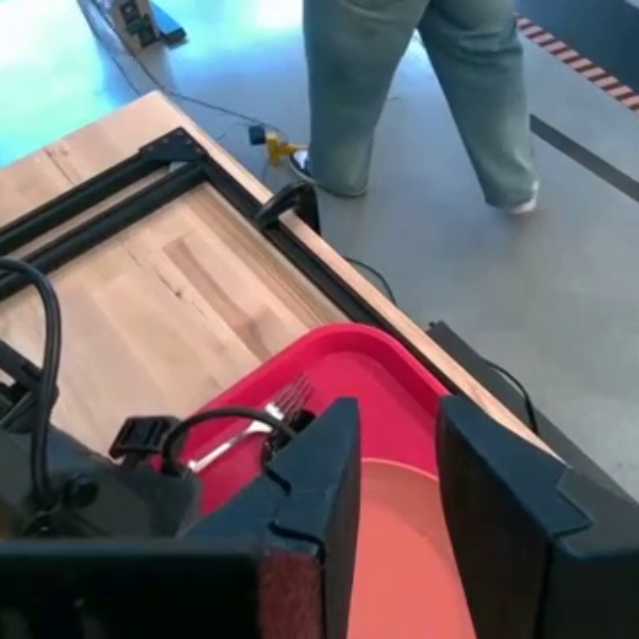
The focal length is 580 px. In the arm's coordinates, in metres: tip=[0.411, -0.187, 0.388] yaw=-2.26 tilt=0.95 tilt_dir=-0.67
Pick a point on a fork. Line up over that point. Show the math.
Fork: at (276, 409)
Going straight down, the gripper lands at: (380, 632)
Offset right in the image ≈ -0.091 m
Offset up in the image ≈ 0.181 m
Image right, in the arm's axes = (cos(yaw), sin(yaw)) = (cos(-2.26), sin(-2.26)) = (-0.636, -0.772)
Image up, in the arm's axes = (-sin(yaw), cos(yaw)) = (0.772, -0.636)
Move = offset right × image right + offset up × image up = -0.091 × (-0.636, -0.772) + 0.181 × (0.772, -0.636) = (0.198, -0.045) m
New position = tip + move = (0.411, -0.187) + (0.198, -0.045) = (0.609, -0.232) m
Length of the move = √(0.198² + (-0.045)²) = 0.203 m
Lined up before moving (within 0.02 m)? 0.203 ≥ 0.02, so no
